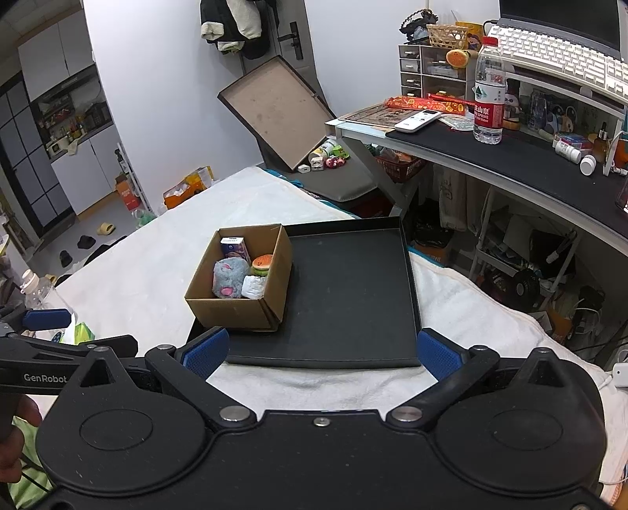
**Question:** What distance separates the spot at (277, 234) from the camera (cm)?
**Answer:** Roughly 61.1 cm.

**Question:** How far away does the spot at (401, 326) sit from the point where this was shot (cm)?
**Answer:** Roughly 48.4 cm.

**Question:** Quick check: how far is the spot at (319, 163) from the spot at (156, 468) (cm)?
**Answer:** Roughly 108.3 cm.

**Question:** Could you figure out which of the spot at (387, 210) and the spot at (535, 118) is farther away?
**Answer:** The spot at (387, 210).

